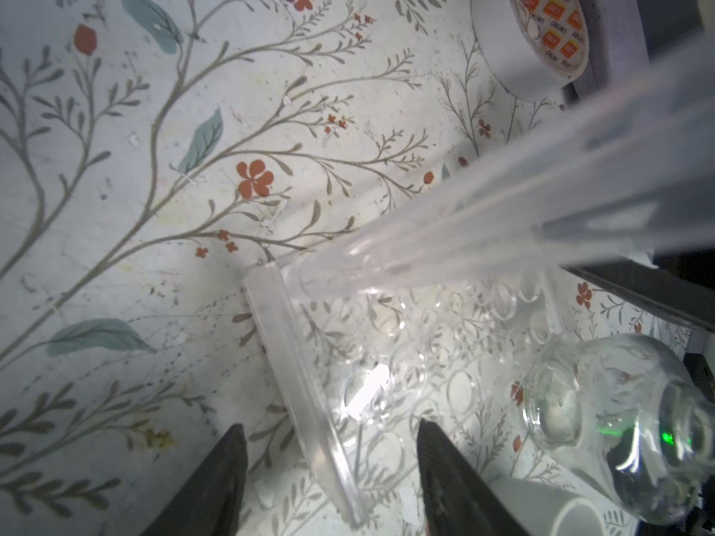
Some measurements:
Operator: What is the true 3D distance from the spot at [529, 122] to the tape roll at [525, 46]?
A: 0.084 metres
B: 0.049 metres
Robot: B
Operator: What is the true 3D distance from the spot at [458, 83] to the spot at [258, 123]?
A: 0.133 metres
B: 0.225 metres
Robot: A
Operator: What is the true 3D distance from the spot at [148, 398] to the spot at [460, 93]?
A: 0.215 metres
B: 0.121 metres
Robot: A
Operator: What is the true 3D distance from the spot at [32, 91] to the spot at [20, 190]?
A: 0.030 metres
B: 0.050 metres
Robot: A
Operator: How far into the scene is the spot at [20, 190], counting from the camera?
A: 0.082 metres
B: 0.137 metres
Robot: A
Operator: Where along the depth axis is the spot at [148, 398], counting from the camera?
A: 0.092 metres
B: 0.044 metres
C: 0.192 metres
D: 0.401 metres
Robot: A
